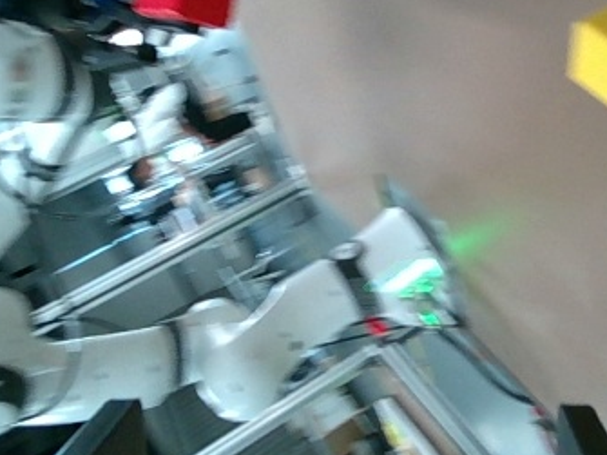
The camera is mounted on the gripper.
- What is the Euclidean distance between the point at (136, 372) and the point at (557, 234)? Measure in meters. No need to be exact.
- ~0.52 metres
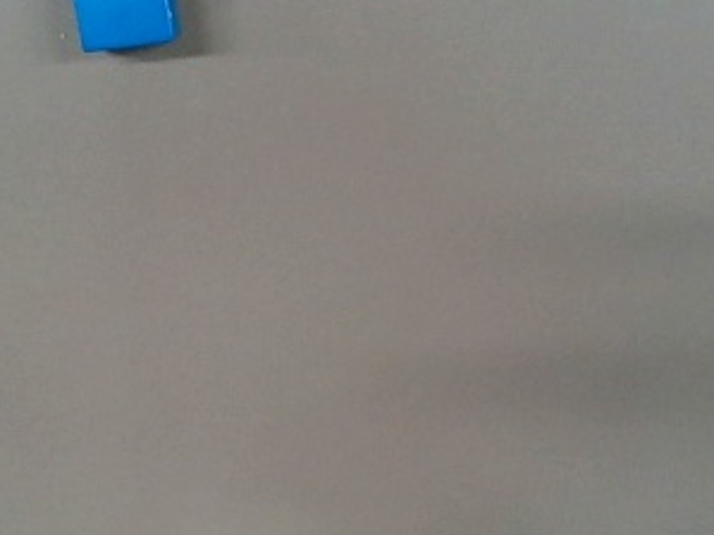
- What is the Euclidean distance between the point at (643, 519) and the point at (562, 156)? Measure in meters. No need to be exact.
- ~0.26 metres
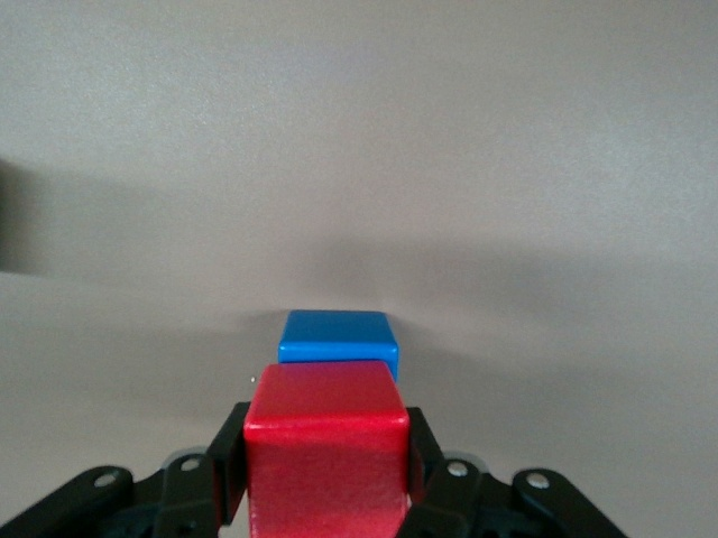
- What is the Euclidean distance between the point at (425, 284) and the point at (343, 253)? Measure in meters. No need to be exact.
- ~0.04 metres
